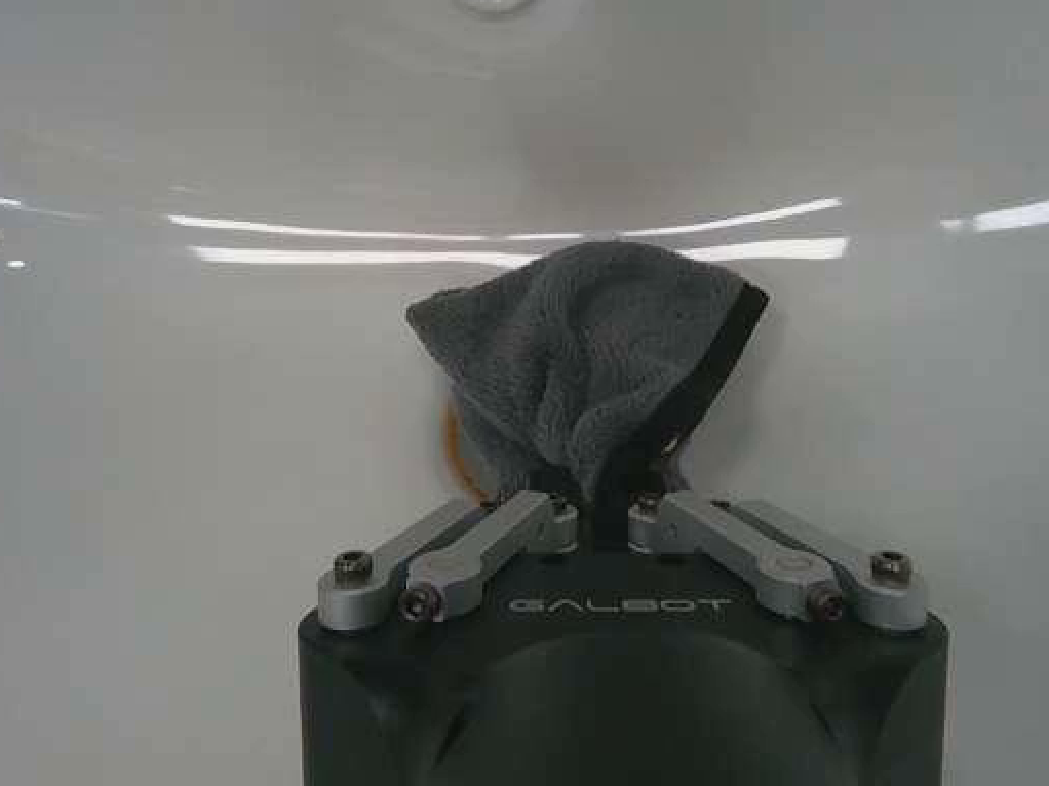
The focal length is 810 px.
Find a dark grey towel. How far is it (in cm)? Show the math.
Position in the image: (592, 354)
Edges: (463, 422), (741, 280)
Apparent size = √((741 − 463)² + (422 − 280)²) = 312 px
Actual size ≈ 8.0 cm
Depth = focal length × actual size / apparent size = 810 × 8.0 / 312 = 20.8 cm
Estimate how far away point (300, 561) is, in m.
0.238
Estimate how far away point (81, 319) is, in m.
0.275
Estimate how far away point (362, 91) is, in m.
0.228
